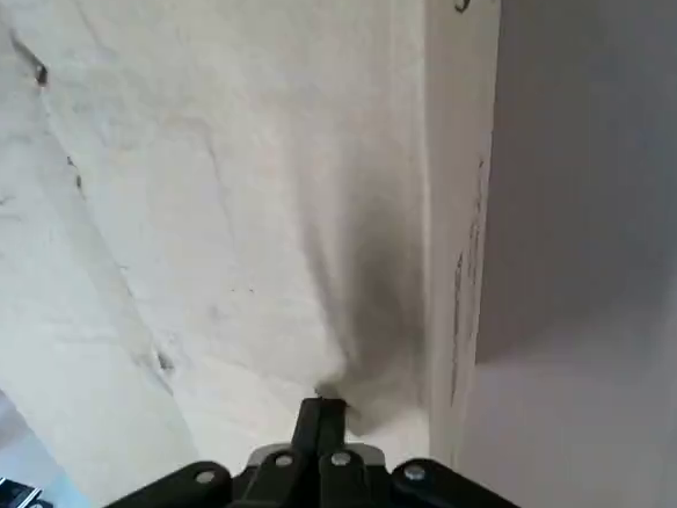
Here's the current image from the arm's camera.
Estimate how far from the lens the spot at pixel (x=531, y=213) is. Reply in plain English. The range from the camera to the spot at pixel (x=531, y=213) is 29.1cm.
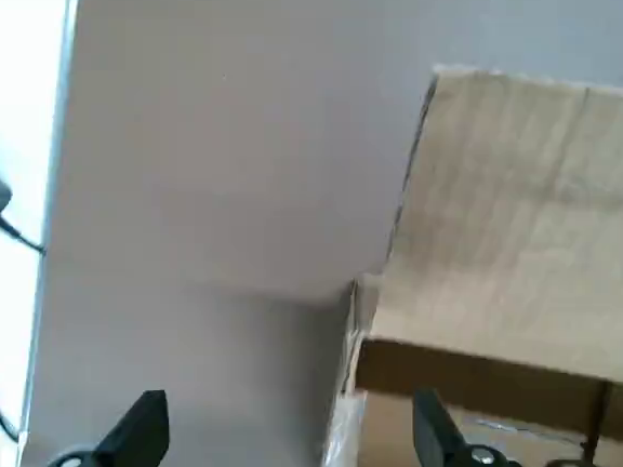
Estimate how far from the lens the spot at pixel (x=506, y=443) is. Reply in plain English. The range from the camera to the spot at pixel (x=506, y=443) is 37.2cm.
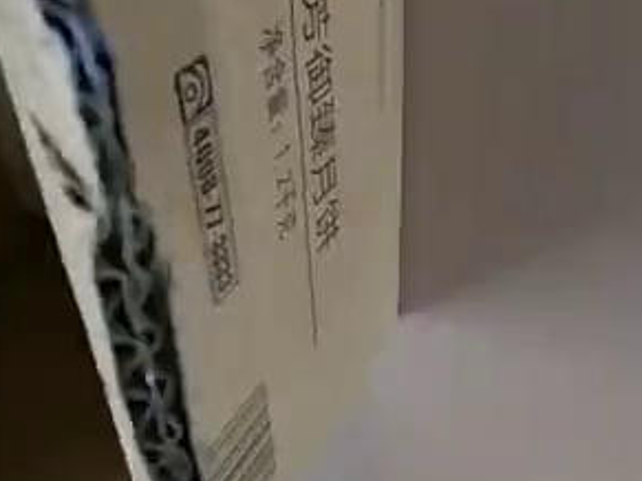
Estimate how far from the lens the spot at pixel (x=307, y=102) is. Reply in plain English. The range from the camera to the spot at pixel (x=307, y=102) is 29.3cm.
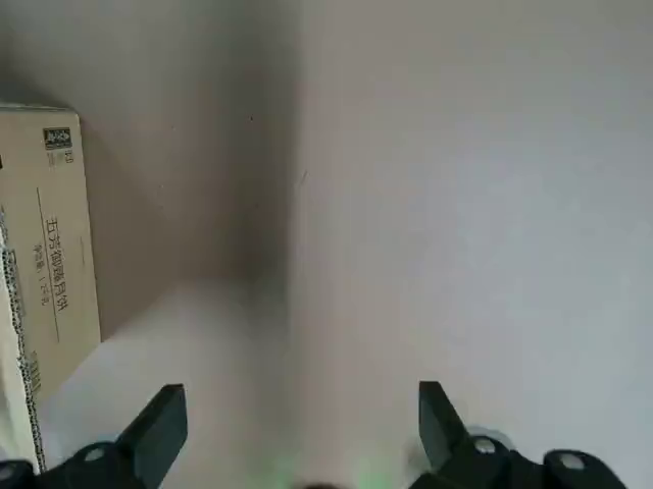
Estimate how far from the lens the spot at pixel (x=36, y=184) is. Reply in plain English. The range from the camera to the spot at pixel (x=36, y=184) is 42.7cm.
